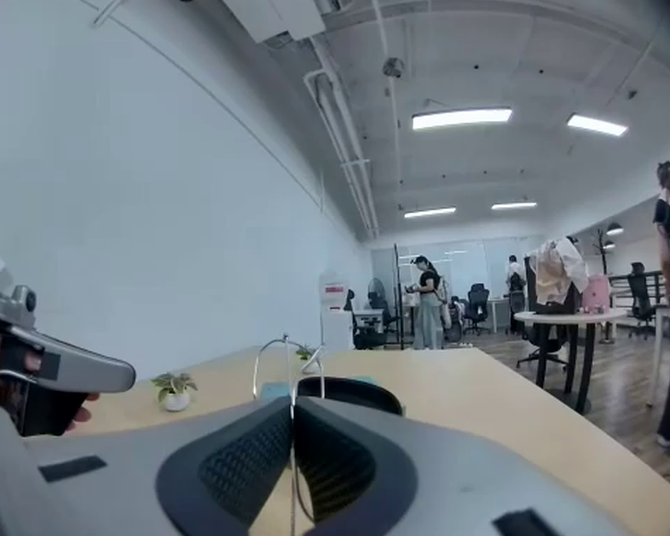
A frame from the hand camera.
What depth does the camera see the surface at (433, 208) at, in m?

around 5.06 metres

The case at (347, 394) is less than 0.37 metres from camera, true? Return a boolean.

true

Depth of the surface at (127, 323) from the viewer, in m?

around 0.44 metres

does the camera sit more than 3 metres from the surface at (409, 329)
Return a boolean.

true

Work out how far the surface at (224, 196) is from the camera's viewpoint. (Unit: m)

around 0.99 metres

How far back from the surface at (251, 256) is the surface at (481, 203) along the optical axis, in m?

around 3.70 metres

